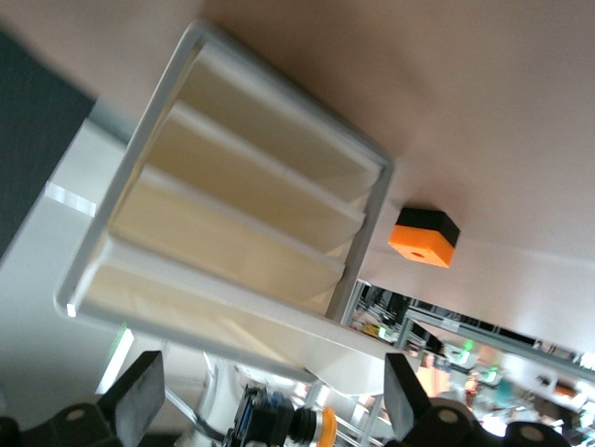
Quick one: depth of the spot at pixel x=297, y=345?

42.3 cm.

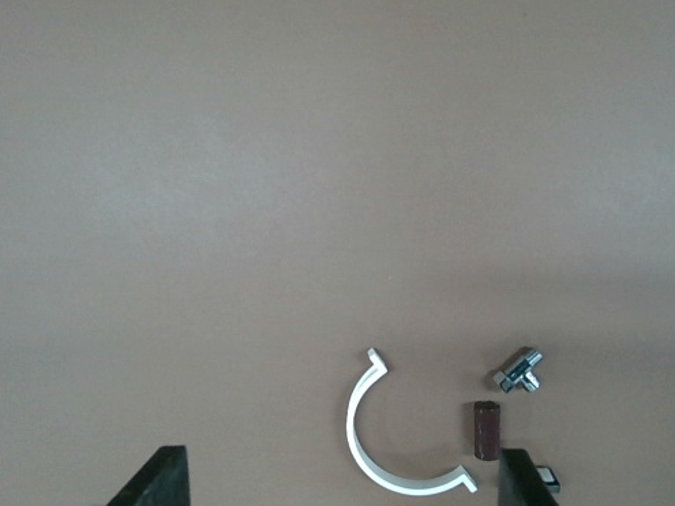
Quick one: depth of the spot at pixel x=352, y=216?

59.2 cm.

